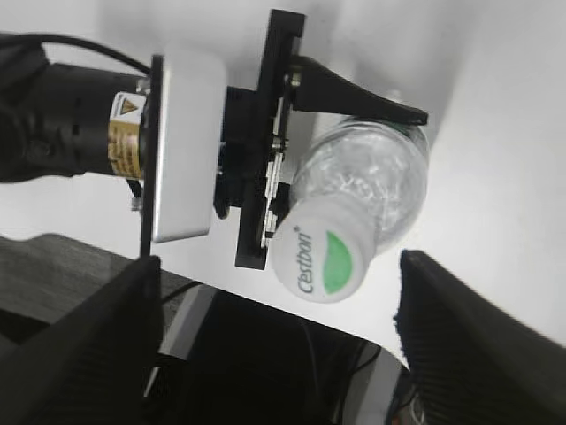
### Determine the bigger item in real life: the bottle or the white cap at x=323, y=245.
bottle

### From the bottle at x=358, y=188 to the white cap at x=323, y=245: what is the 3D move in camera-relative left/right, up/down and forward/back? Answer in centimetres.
1.8 to the left / 1.9 down / 4.1 back

